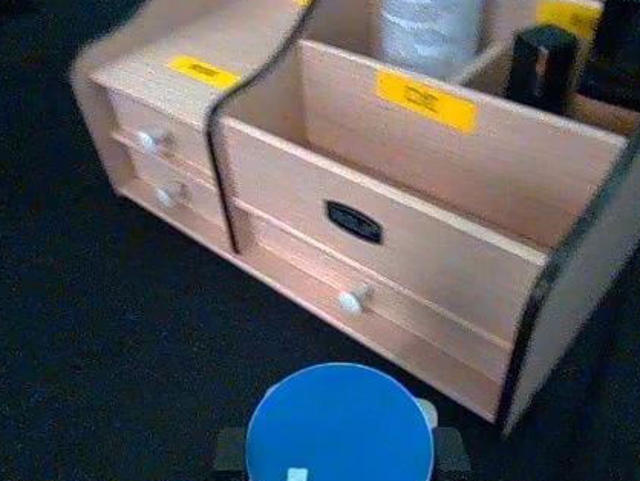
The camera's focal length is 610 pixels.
Prompt: camera to pixel (11, 85) longer than camera to pixel (210, 173)?
Response: yes

Prompt: How far is pixel (633, 35) from me, looking through this camera, in cm? Roughly is fine.
Response: 21

Prompt: Camera distance of pixel (385, 363), in cm? Roughly is fine.
Response: 28

Prompt: Give the 3D distance separating pixel (385, 363) and pixel (453, 265). (Unit: cm) Roughly is fine.
Response: 8

Prompt: Let me know whether pixel (114, 104) is farther from the camera than 19 centimeters.
Response: yes

